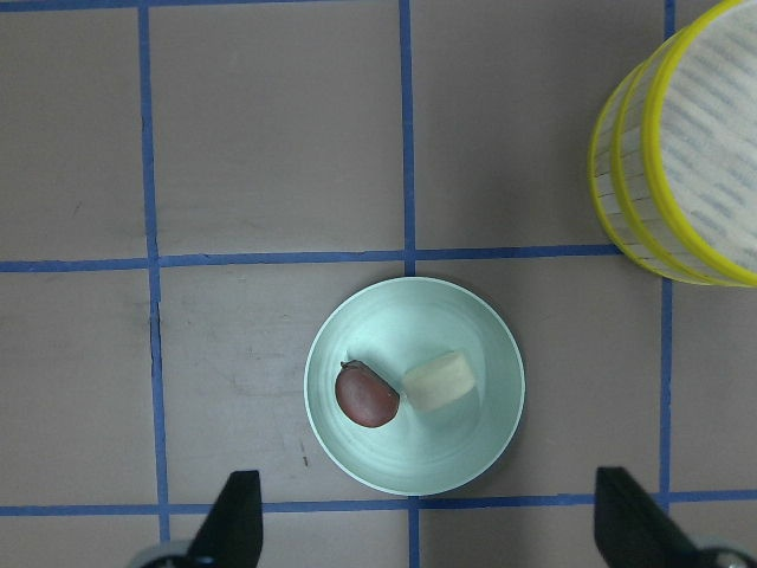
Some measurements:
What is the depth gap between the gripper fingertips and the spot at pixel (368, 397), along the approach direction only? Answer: Looks like 12.3 inches.
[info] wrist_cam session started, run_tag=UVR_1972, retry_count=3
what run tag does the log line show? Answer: run tag UVR_1972
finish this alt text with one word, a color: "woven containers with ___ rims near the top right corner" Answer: yellow
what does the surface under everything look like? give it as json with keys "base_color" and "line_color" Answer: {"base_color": "grey", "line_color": "blue"}
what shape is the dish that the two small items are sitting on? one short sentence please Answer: the dish is round.
